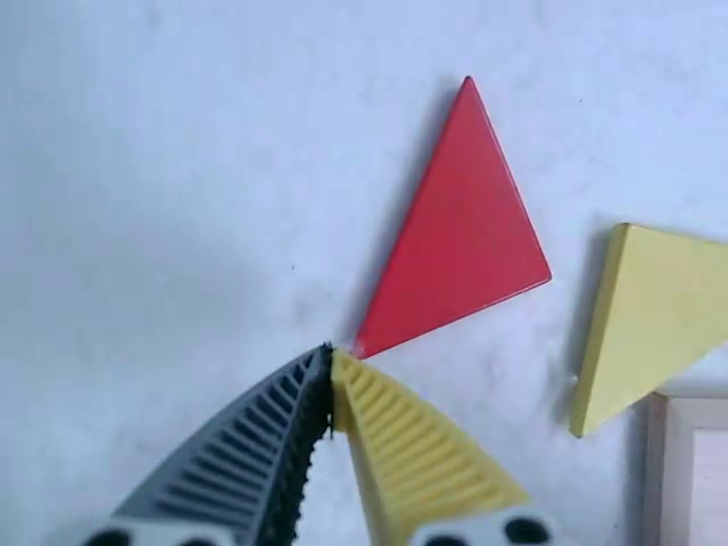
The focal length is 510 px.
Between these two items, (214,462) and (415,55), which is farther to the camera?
(415,55)

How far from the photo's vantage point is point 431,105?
158 mm

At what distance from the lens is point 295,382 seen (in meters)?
0.110

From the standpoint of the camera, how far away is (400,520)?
7.9 centimetres

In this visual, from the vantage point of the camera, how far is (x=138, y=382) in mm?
155

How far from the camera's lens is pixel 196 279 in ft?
0.509

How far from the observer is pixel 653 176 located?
0.532 ft

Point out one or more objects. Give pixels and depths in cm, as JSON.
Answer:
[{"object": "red triangle", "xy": [455, 239], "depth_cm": 15.1}]

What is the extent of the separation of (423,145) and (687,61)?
0.289 feet

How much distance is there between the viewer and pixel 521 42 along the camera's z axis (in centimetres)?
15.9

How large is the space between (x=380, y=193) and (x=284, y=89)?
0.140ft

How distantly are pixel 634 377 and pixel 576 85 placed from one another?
0.297 ft

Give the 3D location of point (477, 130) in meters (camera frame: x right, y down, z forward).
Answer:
(0.033, -0.042, 0.151)

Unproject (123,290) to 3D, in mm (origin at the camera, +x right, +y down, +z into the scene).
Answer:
(-72, 5, 154)

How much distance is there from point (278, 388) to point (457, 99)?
0.098 m

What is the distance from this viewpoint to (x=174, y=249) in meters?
0.155
